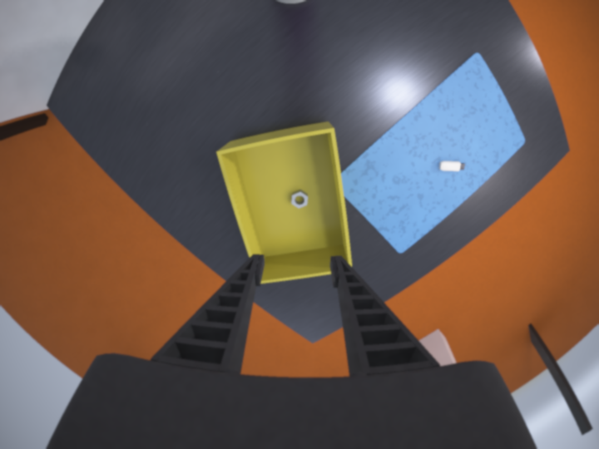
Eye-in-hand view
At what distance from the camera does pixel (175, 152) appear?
Approx. 41.9 cm
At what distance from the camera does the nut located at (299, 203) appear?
Approx. 45.2 cm
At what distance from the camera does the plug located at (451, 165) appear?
Approx. 41.2 cm
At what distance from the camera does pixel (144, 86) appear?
Approx. 36.2 cm
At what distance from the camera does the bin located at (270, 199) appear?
Approx. 45.7 cm
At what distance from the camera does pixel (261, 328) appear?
Approx. 168.5 cm
